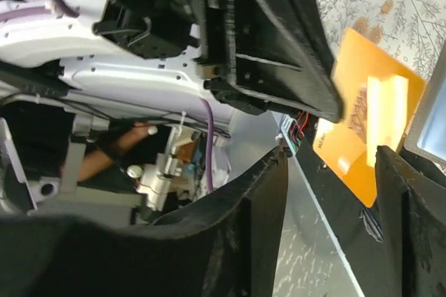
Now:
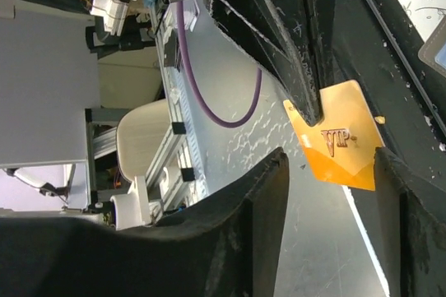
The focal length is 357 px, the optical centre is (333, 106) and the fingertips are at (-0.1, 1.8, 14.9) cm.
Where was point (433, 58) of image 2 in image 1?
[416, 144]
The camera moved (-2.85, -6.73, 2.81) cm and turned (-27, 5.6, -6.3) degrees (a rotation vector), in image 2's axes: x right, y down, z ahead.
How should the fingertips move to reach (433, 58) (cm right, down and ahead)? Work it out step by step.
In image 1: (416, 144)
Lens distortion: small
Without the rotation = (416, 144) rotated by (27, -5.6, 6.3) degrees = (388, -22)
Shift in y = -22 - 58 = -80 px
Pixels from centre = -22 - 106 = -128 px
Depth = (focal length * move down - pixels from centre * move ahead) / shift = (357 * (-6.73) - (-128) * 2.81) / (-80) = (-2402.61 - (-359.68)) / (-80) = -2042.93 / (-80) = 25.5 cm
Right of the camera = (x - centre x) * depth / focal length = (433 - 333) * 25.5 / 357 = 7.1 cm
Down from the camera = (y - centre y) * depth / focal length = (58 - 106) * 25.5 / 357 = -3.4 cm
Offset = (right, down, depth) - fingertips = (7.1, -3.4, 25.5) - (-0.1, 1.8, 14.9) = (7.2, -5.2, 10.6) cm
Is that point where the fingertips would close? no
